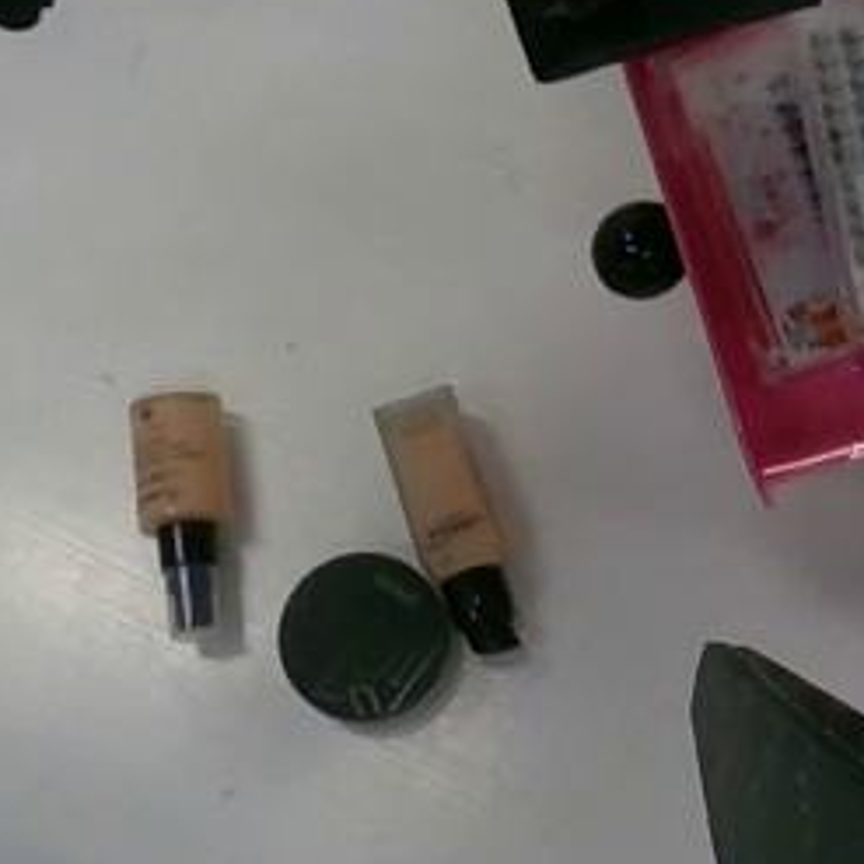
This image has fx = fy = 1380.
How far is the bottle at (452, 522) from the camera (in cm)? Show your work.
Physical size: about 9.8 cm
Edges: (412, 400), (496, 652)
Size in the image = sqrt((496 - 412)^2 + (652 - 400)^2) = 266 px
Depth = focal length * physical size / size in the image = 1380 * 9.8 / 266 = 50.8 cm
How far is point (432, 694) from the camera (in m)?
0.51
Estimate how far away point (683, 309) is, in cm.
53.5
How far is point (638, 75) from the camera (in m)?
0.42
